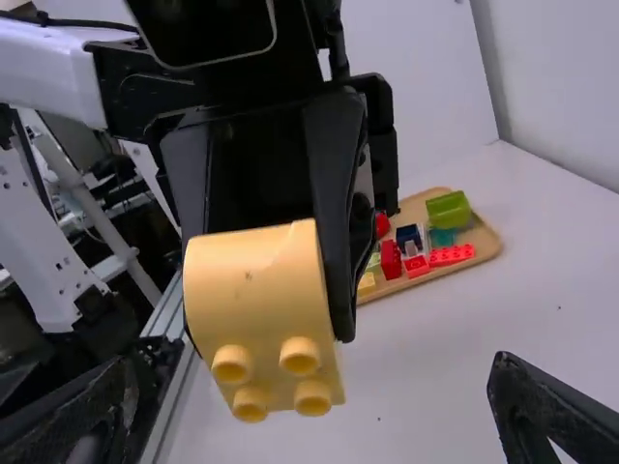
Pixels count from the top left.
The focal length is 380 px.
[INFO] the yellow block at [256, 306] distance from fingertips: 1.0 in.
